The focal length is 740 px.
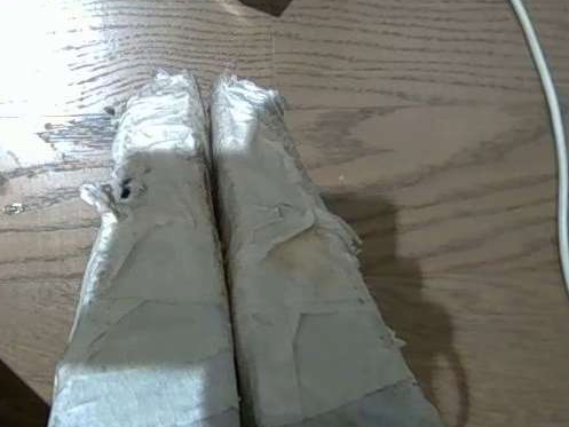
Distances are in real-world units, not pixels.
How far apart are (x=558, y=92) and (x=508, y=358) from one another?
0.689 feet

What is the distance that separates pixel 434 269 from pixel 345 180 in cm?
9.8

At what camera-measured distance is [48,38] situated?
0.547 meters

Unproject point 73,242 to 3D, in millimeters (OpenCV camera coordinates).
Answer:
(-165, 23, 566)

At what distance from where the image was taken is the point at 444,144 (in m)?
0.601

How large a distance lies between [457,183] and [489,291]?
8.7 cm

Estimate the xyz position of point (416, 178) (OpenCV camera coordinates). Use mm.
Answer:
(98, -29, 600)

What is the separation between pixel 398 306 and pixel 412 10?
0.752ft

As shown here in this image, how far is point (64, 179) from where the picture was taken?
560 millimetres

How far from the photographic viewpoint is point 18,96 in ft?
1.798

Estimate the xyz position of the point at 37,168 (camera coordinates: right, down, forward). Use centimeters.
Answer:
(-19.3, -3.4, 55.6)

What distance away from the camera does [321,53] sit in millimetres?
580

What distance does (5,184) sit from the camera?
55.3 centimetres

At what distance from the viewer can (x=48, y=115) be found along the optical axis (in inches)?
21.78

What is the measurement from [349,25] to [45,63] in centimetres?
23.9

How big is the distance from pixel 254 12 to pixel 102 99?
0.448 ft

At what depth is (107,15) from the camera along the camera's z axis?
0.552 m

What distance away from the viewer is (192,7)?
562mm
